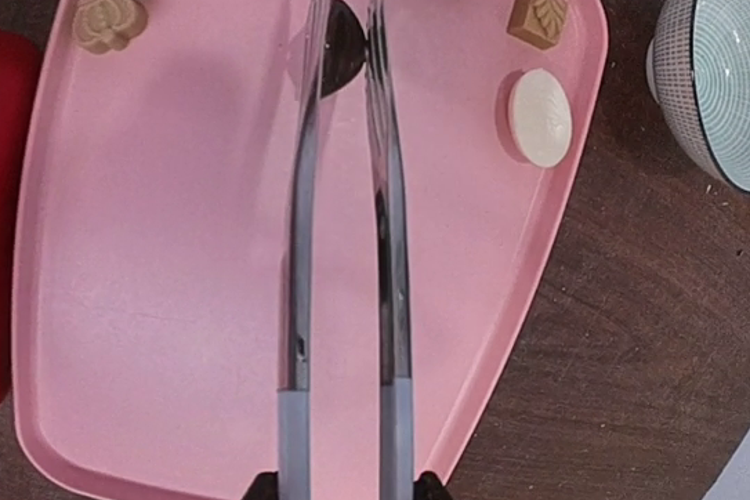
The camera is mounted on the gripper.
Prompt: gripper left or right of the pink tray @ (x=154, y=229)?
Response: Right

Prompt: After the gripper moves 2 inches in its pointing direction, are the fingertips short of the point level with the pink tray @ (x=154, y=229)? True or false?
Response: True

